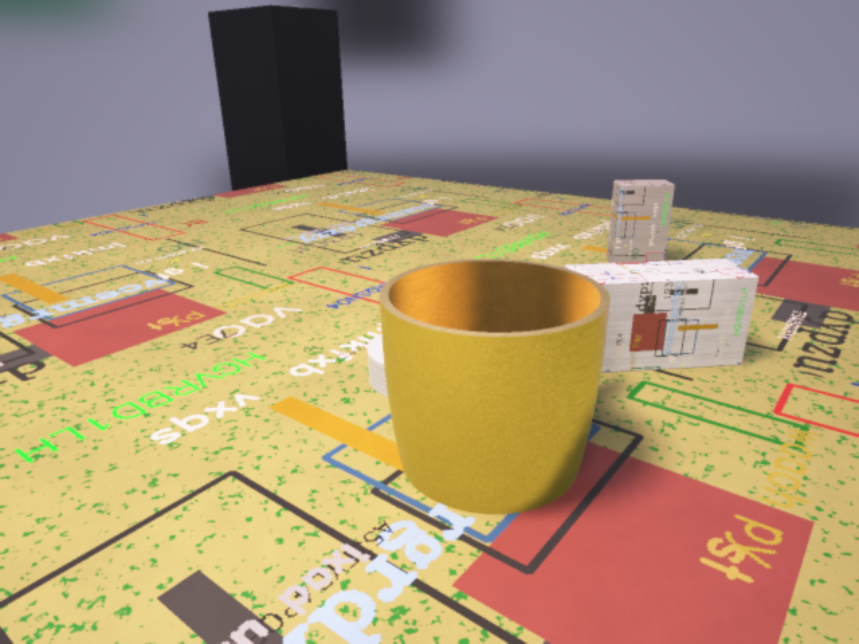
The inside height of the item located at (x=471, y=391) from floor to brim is 7.6 centimetres.
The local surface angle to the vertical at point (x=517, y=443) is 4 degrees.
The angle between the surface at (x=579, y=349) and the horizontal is 89 degrees.
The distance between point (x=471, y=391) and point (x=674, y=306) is 17.4 centimetres.
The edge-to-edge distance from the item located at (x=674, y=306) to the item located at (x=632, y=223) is 15.4 centimetres.
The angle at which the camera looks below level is 22 degrees.
